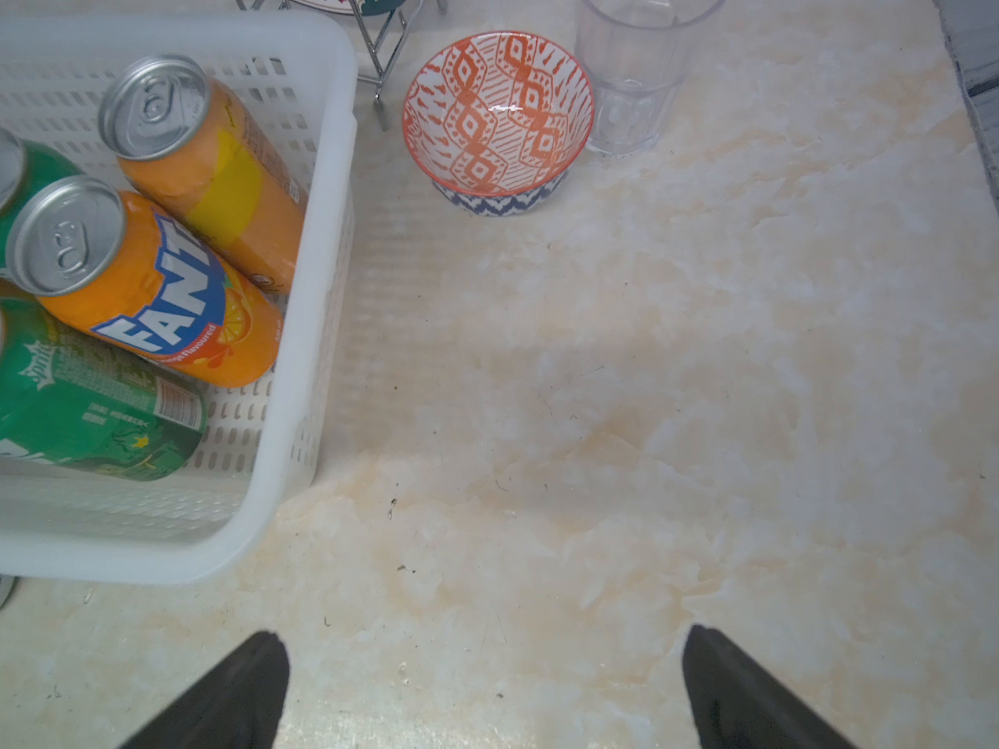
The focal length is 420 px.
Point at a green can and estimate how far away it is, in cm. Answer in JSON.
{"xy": [10, 386], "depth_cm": 16.6}
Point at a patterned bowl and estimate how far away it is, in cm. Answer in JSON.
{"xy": [497, 105], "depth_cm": 29.3}
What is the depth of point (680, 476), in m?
0.245
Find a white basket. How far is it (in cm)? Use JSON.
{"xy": [64, 526], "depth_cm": 17.5}
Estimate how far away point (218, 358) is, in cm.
23.3
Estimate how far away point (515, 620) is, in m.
0.234
